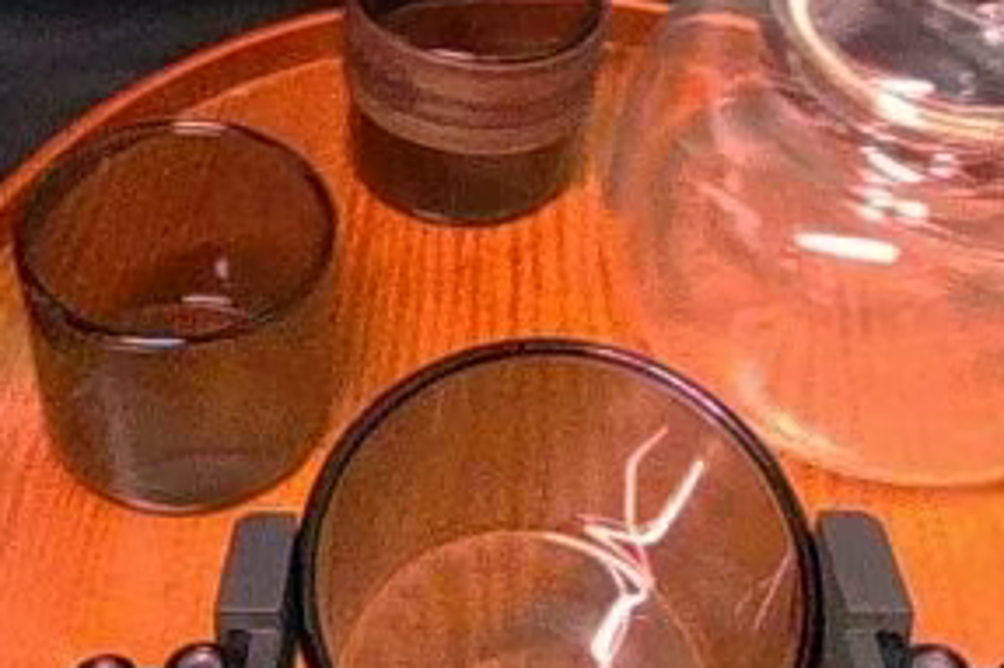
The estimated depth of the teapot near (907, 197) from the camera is 28.8 centimeters.
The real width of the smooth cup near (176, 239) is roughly 5.8 centimeters.
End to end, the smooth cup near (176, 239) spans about 8.4 centimeters.
